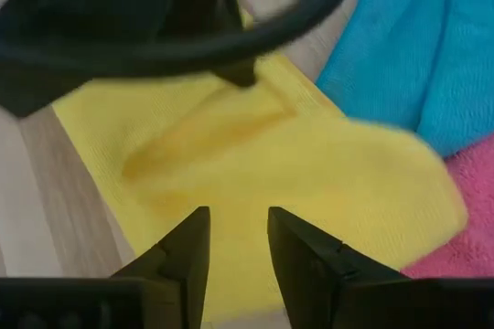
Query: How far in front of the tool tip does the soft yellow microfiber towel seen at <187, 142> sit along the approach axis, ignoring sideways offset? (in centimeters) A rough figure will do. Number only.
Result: 11
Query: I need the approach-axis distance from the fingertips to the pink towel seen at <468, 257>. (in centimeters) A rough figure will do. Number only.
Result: 3
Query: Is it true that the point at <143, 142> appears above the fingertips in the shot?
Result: yes
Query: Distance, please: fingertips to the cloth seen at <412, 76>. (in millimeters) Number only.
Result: 159
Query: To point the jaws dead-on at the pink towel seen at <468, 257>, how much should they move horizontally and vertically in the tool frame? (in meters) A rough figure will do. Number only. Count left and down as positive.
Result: [-0.13, 0.04]
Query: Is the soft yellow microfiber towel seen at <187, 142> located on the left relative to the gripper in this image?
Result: yes
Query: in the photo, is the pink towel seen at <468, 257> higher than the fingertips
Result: no
